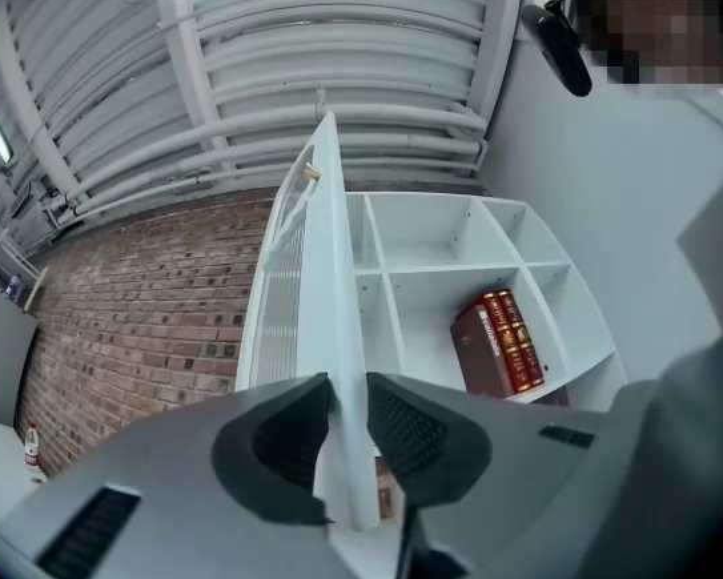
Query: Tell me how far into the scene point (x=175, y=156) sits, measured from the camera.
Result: I'd say 34.7 inches.
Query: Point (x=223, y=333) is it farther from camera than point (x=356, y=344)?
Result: Yes
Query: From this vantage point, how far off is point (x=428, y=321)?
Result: 25.3 inches.
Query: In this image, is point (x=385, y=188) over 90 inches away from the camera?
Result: No
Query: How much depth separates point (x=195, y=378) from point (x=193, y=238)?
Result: 13.1 inches, approximately.
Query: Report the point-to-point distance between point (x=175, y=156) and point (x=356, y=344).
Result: Roughly 69.4 inches in a straight line.
